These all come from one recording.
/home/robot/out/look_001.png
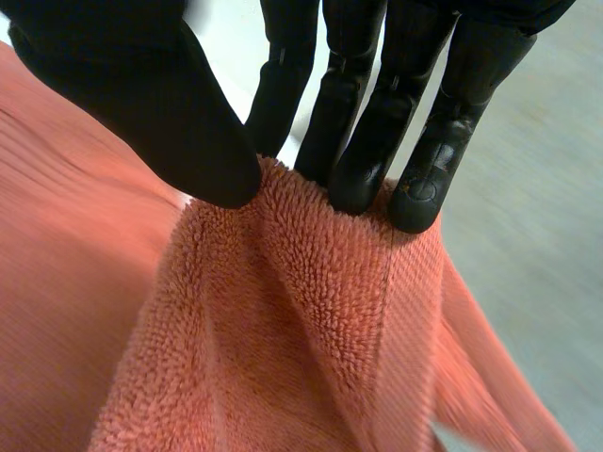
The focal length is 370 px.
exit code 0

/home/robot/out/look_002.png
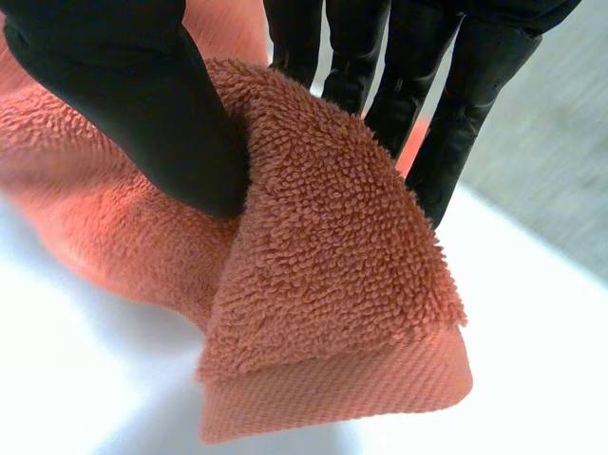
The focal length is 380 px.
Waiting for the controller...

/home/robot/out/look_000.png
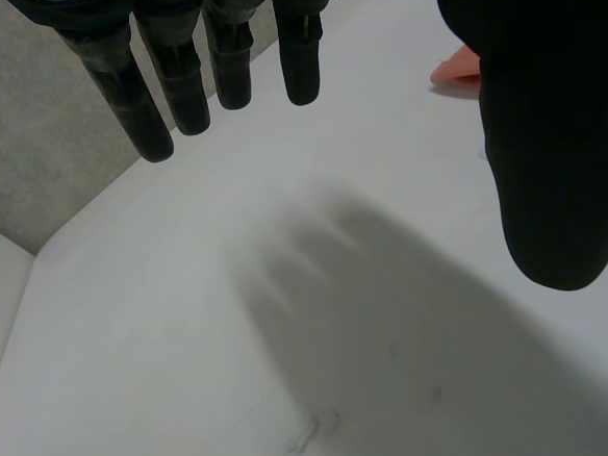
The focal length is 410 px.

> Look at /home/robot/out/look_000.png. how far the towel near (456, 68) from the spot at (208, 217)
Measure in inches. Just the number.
8.3
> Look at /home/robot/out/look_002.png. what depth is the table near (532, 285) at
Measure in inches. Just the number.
17.1
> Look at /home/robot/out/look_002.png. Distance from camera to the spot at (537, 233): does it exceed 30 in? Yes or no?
no
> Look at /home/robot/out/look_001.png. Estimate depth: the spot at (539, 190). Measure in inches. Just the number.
22.2
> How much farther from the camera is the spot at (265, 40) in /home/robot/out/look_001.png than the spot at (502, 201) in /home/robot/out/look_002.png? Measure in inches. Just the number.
7.0
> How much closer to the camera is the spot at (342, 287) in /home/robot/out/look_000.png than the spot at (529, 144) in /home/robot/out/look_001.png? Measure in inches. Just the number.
15.5
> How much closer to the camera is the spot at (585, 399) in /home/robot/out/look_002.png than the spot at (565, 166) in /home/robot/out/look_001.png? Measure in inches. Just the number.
9.6
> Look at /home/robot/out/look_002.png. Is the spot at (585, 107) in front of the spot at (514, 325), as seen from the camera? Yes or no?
no
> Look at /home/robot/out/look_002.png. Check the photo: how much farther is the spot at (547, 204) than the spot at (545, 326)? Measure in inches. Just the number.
6.5
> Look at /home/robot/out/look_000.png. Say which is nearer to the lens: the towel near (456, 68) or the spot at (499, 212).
spot at (499, 212)
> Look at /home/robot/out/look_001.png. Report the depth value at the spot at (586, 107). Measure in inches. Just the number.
22.2
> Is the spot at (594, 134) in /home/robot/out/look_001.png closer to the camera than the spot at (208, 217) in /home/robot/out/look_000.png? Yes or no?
no
